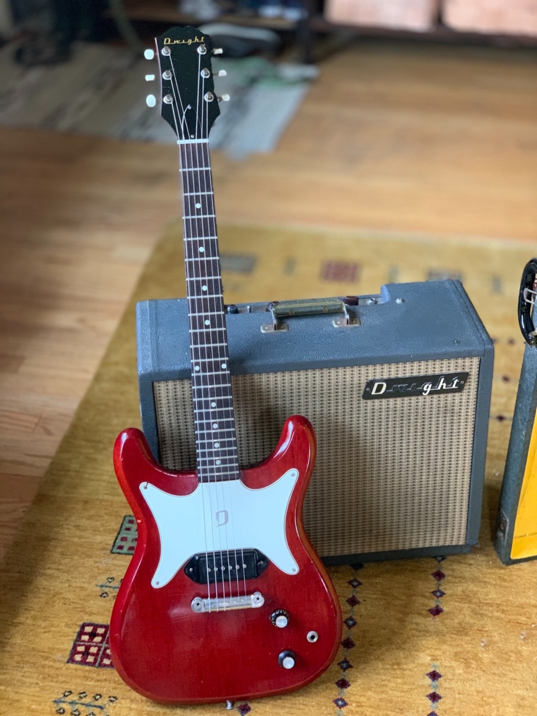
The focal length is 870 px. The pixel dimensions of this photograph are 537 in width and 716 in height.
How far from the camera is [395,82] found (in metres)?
3.42

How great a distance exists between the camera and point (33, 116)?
3.12 m

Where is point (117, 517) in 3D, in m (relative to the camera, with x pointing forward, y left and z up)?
(1.62, 0.28, -0.30)

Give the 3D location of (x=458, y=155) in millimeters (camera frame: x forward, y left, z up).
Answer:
(2896, -632, 671)

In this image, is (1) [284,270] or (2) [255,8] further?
(2) [255,8]

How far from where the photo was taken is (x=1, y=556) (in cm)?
154

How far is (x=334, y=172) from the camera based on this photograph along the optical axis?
2805 millimetres

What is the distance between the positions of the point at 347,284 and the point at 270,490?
1074 mm

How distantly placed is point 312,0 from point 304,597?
2.78 metres

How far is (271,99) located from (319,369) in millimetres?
2227

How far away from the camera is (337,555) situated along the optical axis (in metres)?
1.50

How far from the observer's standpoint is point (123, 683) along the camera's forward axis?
4.39 ft

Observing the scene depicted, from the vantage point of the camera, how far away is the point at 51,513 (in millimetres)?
1628

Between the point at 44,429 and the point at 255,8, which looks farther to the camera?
the point at 255,8

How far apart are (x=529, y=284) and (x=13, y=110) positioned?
2373 mm

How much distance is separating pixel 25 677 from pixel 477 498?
0.78m

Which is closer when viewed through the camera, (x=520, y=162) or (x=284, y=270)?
(x=284, y=270)

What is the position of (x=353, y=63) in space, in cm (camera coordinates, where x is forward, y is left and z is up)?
(358, -35, 121)

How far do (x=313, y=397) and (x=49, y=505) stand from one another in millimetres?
615

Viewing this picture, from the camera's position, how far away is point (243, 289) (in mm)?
2230

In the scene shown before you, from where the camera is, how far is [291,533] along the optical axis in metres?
1.26

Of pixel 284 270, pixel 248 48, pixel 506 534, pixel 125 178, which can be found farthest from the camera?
pixel 248 48

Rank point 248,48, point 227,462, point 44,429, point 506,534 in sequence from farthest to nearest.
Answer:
point 248,48 > point 44,429 > point 506,534 > point 227,462
